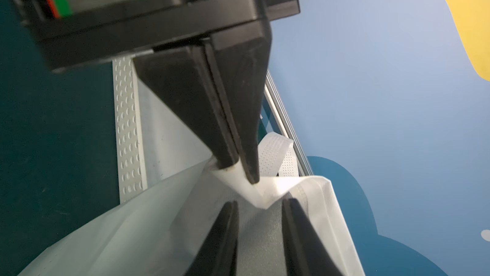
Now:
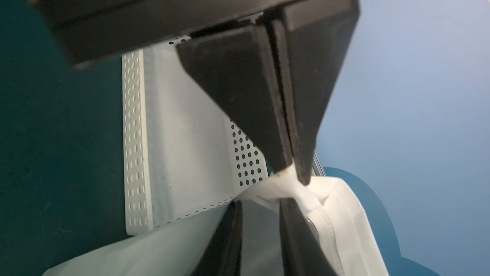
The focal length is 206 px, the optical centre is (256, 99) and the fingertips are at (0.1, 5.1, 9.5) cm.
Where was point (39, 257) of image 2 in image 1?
[39, 236]
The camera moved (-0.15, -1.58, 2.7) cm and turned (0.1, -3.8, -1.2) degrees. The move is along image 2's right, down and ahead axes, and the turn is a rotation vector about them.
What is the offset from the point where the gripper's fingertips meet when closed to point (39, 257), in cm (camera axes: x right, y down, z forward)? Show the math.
Match in image 1: (39, 236)
Lens distortion: small
With the camera's turn undone = (39, 236) rotated by (-0.1, 3.8, 1.2) degrees = (63, 224)
Parallax in y = 224 - 257 = -33 px
Pixels from centre = 224 - 99 = 125 px
Depth = (focal length * move down - pixels from centre * move ahead) / parallax = (206 * (-1.58) - 125 * 2.7) / (-33) = (-325.48 - 337.5) / (-33) = -662.98 / (-33) = 20.1 cm
Right of the camera ≈ -21.3 cm
Down from the camera ≈ 14.4 cm
From the fingertips = (right, down, depth) - fingertips = (-21.3, 14.4, 20.1) - (0.1, 5.1, 9.5) = (-21.4, 9.3, 10.6) cm
Between the fingers? no
